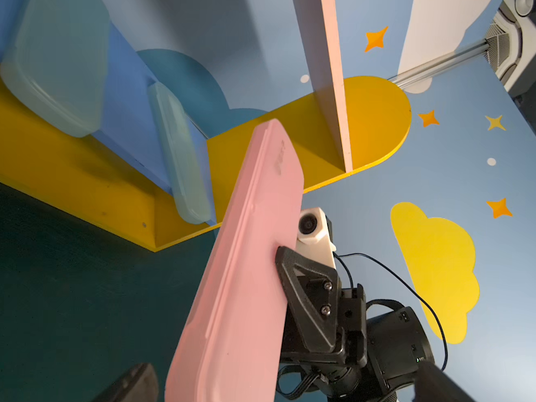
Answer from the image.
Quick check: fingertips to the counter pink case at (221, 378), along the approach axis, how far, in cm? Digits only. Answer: 1.9
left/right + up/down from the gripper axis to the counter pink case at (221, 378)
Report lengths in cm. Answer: 3.0 left, 3.5 down
